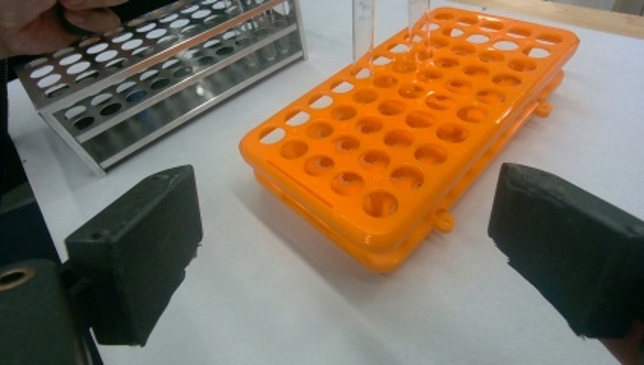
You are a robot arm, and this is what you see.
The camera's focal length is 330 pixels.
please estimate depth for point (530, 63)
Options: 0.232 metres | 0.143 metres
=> 0.232 metres
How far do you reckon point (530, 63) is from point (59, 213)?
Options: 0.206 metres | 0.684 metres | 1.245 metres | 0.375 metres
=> 0.375 metres
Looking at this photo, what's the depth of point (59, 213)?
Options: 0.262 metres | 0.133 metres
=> 0.262 metres
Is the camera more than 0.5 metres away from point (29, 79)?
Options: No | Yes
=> No
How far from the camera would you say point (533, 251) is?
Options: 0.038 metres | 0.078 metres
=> 0.078 metres
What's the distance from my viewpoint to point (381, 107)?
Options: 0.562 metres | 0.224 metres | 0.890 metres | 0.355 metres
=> 0.224 metres
